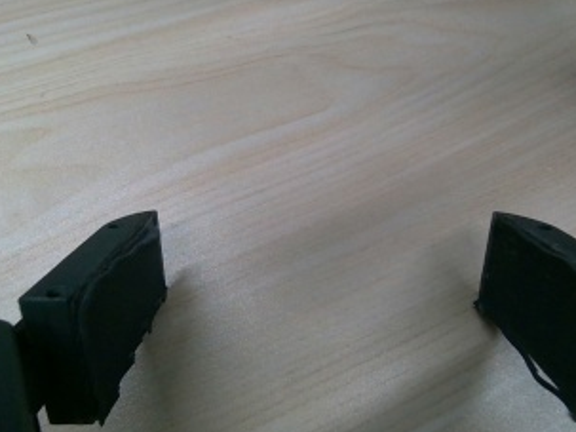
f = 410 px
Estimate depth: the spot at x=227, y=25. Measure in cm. 15.6 cm
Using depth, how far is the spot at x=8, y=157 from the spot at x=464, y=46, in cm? 15.9 cm
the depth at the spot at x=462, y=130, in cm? 13.2 cm
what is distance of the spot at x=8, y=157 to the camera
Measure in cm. 12.6 cm
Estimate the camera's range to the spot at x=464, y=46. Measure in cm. 15.1 cm
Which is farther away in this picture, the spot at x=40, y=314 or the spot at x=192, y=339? the spot at x=192, y=339
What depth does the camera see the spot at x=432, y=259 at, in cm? 11.1 cm
